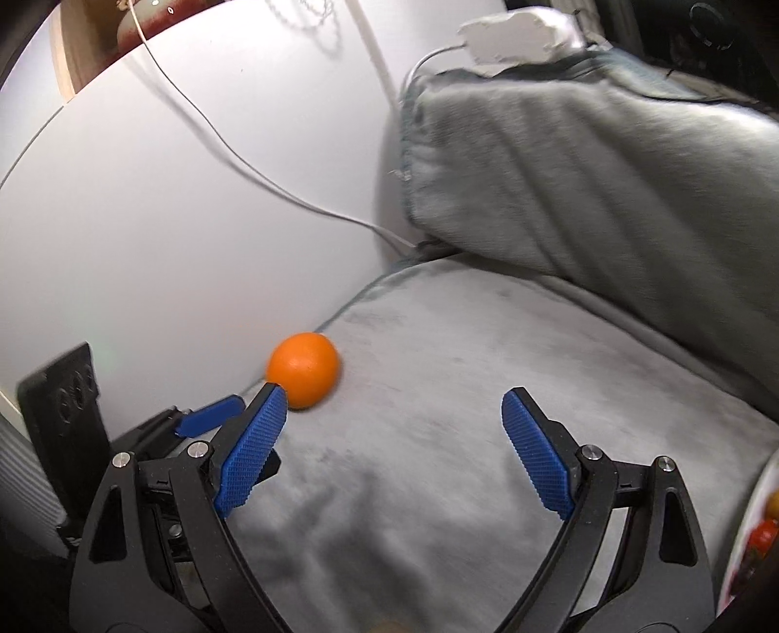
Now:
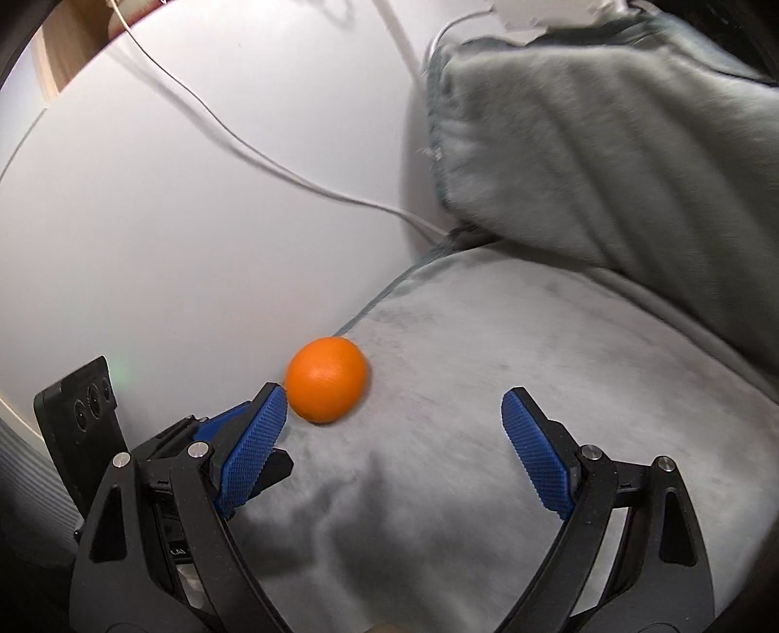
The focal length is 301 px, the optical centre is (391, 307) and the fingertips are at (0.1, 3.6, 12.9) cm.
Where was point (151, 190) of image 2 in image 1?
[155, 193]
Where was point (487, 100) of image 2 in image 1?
[452, 128]
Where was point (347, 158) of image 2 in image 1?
[329, 177]
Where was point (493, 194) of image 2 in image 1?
[455, 211]
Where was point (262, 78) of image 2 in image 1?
[259, 101]
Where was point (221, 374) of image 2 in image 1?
[206, 367]
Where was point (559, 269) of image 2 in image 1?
[512, 278]
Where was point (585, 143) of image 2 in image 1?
[533, 167]
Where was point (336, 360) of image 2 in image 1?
[313, 352]
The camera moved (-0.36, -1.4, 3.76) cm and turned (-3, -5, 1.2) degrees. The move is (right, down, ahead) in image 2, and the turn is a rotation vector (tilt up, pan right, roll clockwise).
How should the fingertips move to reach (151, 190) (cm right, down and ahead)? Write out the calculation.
Match in image 1: (155, 193)
Lens distortion: noticeable, but triangulation still works here
Corrected for the turn = (155, 193) rotated by (3, 5, -1.2) degrees = (188, 187)
Parallax in x = 188 - 151 = 37 px
Pixels from centre = 188 - 391 = -203 px
Depth = (focal length * move right - pixels from centre * move ahead) / parallax = (301 * (-0.36) - (-203) * 3.76) / 37 = (-108.36 - (-763.28)) / 37 = 654.92 / 37 = 17.7 cm
Right of the camera: about -20.1 cm
Down from the camera: about -9.9 cm
From the fingertips = (right, down, depth) - fingertips = (-20.1, -9.9, 17.7) - (0.1, 3.6, 12.9) = (-20.2, -13.5, 4.8) cm
Would the fingertips close on that exact spot? no
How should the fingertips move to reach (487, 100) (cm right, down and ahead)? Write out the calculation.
Match in image 1: (452, 128)
Lens distortion: too large to triangulate
Depth: about 20.0 cm
Right of the camera: about 8.1 cm
Down from the camera: about -17.5 cm
From the fingertips = (right, down, depth) - fingertips = (8.1, -17.5, 20.0) - (0.1, 3.6, 12.9) = (8.0, -21.1, 7.1) cm
Would the fingertips close on that exact spot? no
